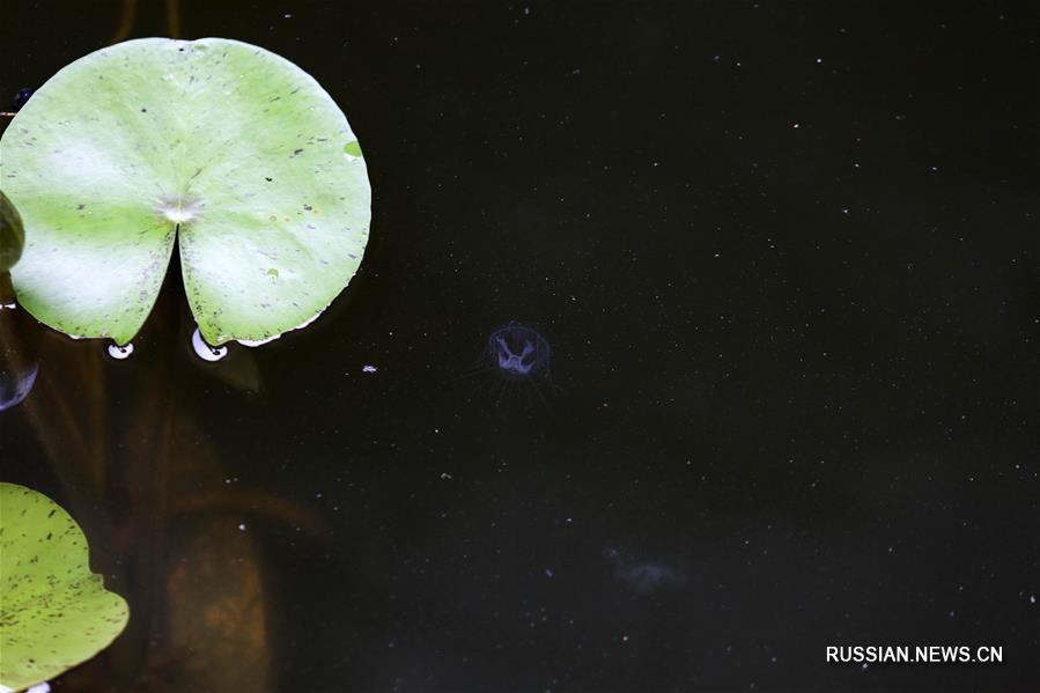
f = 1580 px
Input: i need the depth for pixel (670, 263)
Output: around 18.4 in
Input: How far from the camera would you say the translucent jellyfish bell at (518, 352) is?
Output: around 17.9 in
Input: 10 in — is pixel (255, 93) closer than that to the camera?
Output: no
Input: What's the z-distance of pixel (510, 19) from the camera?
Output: around 19.1 in
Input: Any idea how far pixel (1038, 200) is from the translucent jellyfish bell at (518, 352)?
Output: around 6.6 in
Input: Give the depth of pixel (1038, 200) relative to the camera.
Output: around 19.0 in
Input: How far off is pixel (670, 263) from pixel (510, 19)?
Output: around 3.6 in
